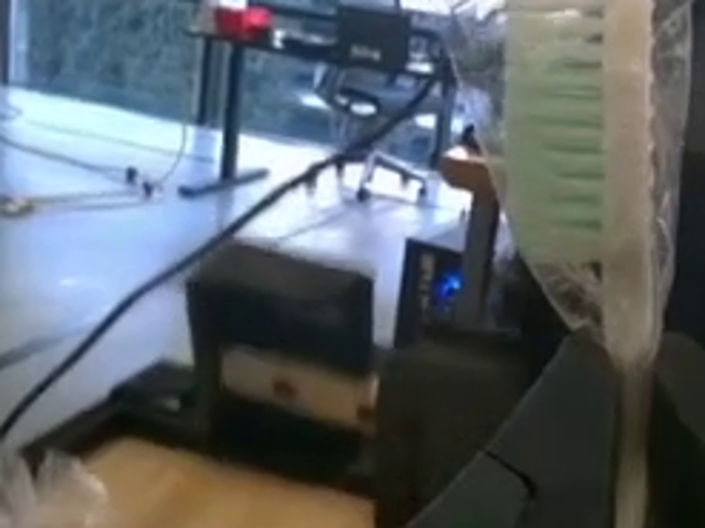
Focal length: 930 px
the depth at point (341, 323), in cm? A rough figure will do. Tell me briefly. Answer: The distance from the camera to point (341, 323) is 20 cm.
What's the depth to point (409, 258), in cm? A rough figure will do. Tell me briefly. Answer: The distance from the camera to point (409, 258) is 246 cm.
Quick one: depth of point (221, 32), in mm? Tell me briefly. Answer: Point (221, 32) lies at roughly 4239 mm from the camera.
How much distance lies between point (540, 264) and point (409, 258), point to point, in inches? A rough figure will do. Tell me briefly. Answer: Straight-line distance, point (540, 264) to point (409, 258): 93 in.
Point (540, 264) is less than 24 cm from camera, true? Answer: Yes
